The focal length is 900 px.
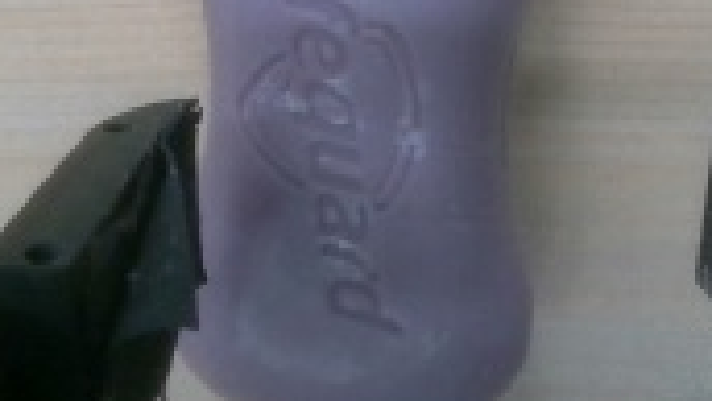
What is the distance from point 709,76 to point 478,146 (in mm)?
44

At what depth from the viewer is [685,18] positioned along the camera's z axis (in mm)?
131

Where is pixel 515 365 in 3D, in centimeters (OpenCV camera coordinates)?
(2.1, 2.2, 12.3)

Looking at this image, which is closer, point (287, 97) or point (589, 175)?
point (287, 97)

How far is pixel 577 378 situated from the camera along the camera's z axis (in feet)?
0.492

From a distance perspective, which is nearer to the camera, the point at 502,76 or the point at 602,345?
the point at 502,76

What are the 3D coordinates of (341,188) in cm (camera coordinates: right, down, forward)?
(-0.2, -0.2, 11.2)

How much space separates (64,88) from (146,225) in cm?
6.8

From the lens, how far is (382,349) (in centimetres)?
11.7

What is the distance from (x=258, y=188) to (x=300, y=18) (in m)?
0.022

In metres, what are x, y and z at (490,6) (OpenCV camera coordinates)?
(0.016, -0.024, 0.108)

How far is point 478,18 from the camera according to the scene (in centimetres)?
10.8

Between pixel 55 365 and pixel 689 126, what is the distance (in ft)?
0.334

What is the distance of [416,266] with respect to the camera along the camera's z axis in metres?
0.114

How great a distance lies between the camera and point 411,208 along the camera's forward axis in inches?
4.42

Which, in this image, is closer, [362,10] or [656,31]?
[362,10]

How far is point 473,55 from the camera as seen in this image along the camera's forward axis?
0.110 m

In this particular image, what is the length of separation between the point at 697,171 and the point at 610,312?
2.6cm

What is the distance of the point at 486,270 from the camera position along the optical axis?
117mm

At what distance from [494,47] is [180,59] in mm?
54

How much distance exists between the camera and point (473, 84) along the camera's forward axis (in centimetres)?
11.1
